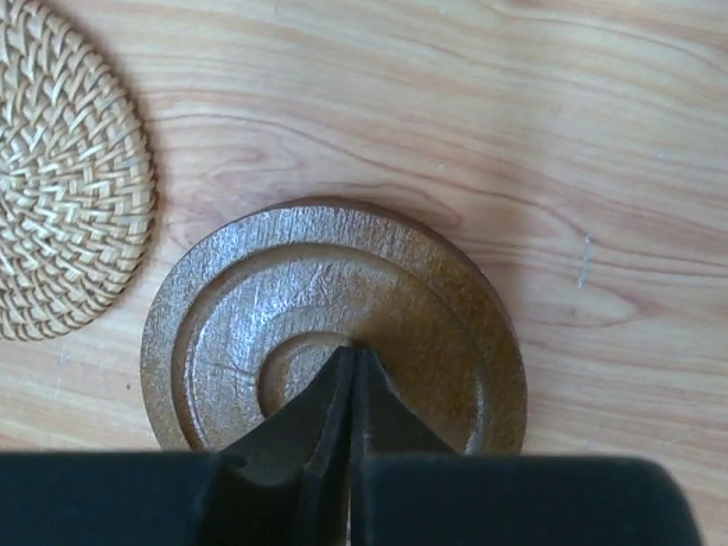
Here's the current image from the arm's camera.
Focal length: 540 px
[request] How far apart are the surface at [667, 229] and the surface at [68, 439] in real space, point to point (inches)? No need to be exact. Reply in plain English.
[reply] Roughly 8 inches in a straight line.
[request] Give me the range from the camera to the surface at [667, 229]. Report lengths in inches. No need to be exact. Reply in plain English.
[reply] 5 inches or so.
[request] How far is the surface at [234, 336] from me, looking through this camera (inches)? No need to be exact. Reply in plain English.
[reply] That's 6 inches.
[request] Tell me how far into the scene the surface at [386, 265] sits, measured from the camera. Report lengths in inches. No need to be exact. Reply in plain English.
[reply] The camera is 5 inches from the surface at [386, 265].
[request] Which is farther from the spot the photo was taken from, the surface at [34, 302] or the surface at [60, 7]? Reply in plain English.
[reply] I think the surface at [34, 302].
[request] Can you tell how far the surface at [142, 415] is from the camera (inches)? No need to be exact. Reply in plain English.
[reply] Maybe 7 inches.
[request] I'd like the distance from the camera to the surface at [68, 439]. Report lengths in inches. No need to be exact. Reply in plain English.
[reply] 7 inches, roughly.
